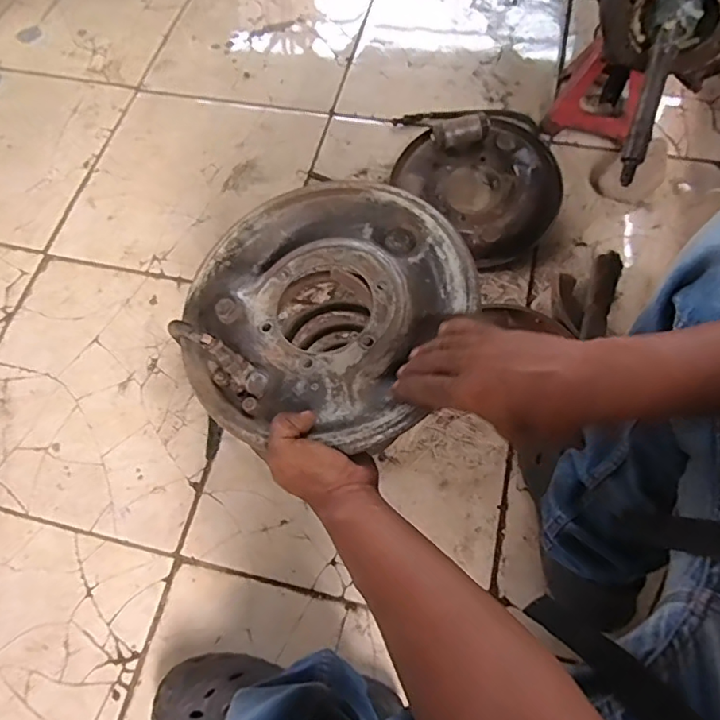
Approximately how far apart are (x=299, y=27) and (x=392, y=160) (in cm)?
40.9

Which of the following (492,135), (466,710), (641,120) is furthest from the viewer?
(492,135)

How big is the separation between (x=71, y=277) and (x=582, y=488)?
2.731 ft

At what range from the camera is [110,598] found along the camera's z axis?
2.288 ft

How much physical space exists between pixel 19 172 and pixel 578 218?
99.4 centimetres

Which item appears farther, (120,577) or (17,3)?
(17,3)

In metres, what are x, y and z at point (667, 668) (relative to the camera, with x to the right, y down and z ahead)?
(0.195, 0.196, 0.340)

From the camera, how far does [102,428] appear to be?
30.98 inches

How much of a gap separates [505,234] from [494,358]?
536mm

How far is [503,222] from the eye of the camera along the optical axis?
0.849m

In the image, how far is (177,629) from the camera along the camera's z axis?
681mm

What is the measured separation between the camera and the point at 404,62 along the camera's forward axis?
1051 mm

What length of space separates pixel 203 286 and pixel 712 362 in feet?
1.388

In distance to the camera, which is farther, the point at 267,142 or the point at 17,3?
the point at 17,3

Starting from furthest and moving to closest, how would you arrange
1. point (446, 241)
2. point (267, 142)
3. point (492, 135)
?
point (267, 142) → point (492, 135) → point (446, 241)

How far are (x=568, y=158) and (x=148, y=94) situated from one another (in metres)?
0.814

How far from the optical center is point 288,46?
1079mm

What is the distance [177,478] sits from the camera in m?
0.754

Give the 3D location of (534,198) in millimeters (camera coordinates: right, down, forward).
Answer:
(281, -260, 860)

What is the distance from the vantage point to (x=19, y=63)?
3.554ft

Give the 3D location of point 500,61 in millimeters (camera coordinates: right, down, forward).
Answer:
(266, -567, 1016)

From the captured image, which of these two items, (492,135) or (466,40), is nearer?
(492,135)

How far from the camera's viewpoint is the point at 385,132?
98.0cm
